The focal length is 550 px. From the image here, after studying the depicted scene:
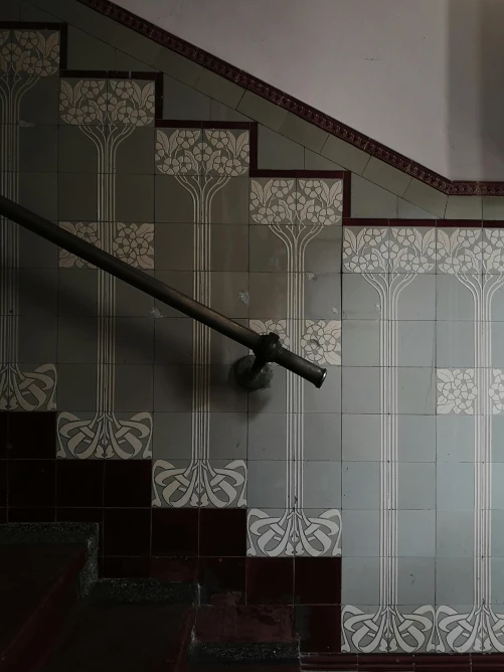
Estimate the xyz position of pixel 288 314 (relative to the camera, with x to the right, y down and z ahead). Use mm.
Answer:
(113, -67, 1710)

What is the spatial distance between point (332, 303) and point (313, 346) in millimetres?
149

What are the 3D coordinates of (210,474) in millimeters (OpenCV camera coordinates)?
(-128, 428, 1690)

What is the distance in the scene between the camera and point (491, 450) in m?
1.74

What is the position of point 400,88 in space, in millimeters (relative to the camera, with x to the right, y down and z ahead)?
(477, -794, 1758)

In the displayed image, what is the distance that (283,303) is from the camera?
171 cm

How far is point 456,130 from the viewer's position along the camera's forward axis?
1765mm

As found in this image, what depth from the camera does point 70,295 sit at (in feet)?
5.55

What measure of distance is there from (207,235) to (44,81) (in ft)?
2.31

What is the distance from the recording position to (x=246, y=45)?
5.68 ft

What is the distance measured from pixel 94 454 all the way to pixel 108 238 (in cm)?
67

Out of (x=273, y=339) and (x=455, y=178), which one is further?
(x=455, y=178)

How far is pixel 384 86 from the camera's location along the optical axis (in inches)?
69.1

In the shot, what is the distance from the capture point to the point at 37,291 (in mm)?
1688

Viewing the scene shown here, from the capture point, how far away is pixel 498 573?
172 cm

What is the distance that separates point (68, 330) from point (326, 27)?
1.26 metres

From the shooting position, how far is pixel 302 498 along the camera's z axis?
1699mm

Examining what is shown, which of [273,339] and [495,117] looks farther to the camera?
[495,117]

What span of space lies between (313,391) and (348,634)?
75cm

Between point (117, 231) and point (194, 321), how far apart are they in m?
0.37
